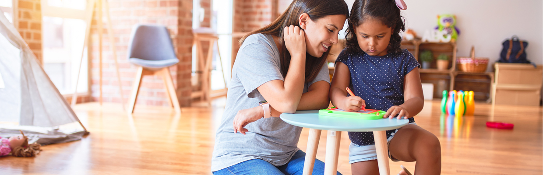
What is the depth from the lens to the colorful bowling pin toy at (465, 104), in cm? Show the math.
Edge pixels: (465, 90), (465, 115)
Actual size across the view: about 24.0 cm
Size in the image = 115 - 90 = 25 px
Focal length: about 400 px
Distance from the camera = focal length * actual size / size in the image = 400 * 24.0 / 25 = 384.0 cm
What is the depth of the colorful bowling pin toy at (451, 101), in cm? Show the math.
Edge pixels: (451, 90), (450, 114)
Actual size across the view: about 23.9 cm
Size in the image = sqrt((451 - 450)^2 + (114 - 90)^2) = 24 px
Distance from the camera = focal length * actual size / size in the image = 400 * 23.9 / 24 = 398.3 cm
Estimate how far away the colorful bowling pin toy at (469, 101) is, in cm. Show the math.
Edge pixels: (469, 91), (469, 115)
Actual size across the view: about 24.6 cm
Size in the image = 115 - 91 = 24 px
Distance from the camera = focal length * actual size / size in the image = 400 * 24.6 / 24 = 410.0 cm
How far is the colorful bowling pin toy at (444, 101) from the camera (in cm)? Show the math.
Edge pixels: (445, 89), (443, 113)
Actual size across the view: about 24.9 cm
Size in the image = sqrt((445 - 443)^2 + (113 - 89)^2) = 24 px
Distance from the camera = focal length * actual size / size in the image = 400 * 24.9 / 24 = 415.0 cm
